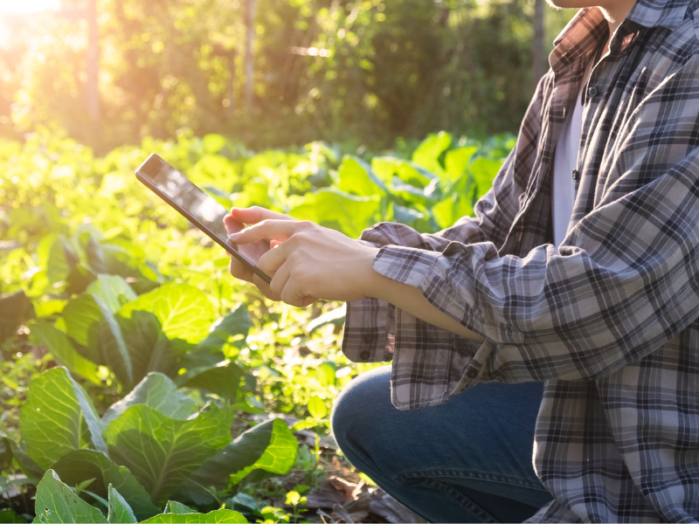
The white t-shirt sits 1.3 metres from the camera.
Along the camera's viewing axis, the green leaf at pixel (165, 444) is 1.3 metres out.
